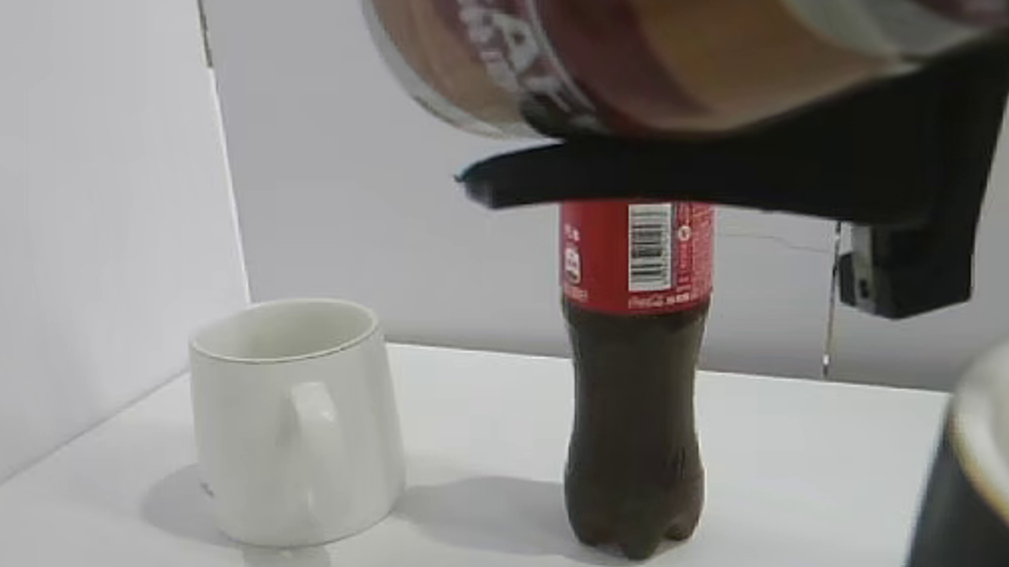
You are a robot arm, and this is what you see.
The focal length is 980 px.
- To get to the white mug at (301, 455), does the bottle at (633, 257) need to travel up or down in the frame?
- down
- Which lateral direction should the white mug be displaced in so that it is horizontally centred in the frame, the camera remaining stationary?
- right
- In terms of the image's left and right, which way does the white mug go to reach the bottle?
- right
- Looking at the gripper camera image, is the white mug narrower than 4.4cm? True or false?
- false
